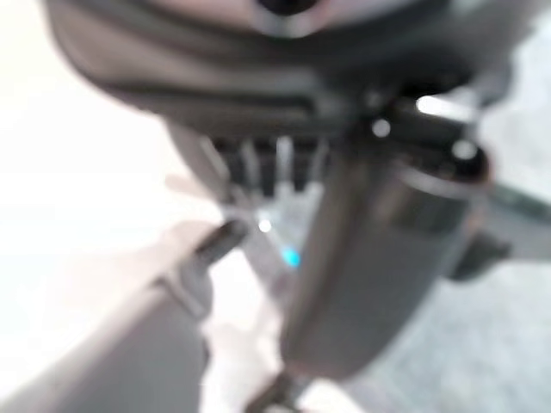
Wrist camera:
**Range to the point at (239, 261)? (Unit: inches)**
The depth is 21.9 inches.

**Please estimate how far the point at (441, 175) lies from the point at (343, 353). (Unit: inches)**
Straight line: 2.6 inches.

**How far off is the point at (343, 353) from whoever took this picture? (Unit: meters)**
Its depth is about 0.088 meters.

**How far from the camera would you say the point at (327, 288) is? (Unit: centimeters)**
The camera is 7.3 centimeters from the point at (327, 288).

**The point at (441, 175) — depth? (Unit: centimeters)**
Looks like 5.4 centimeters.

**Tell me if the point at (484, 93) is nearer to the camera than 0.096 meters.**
yes

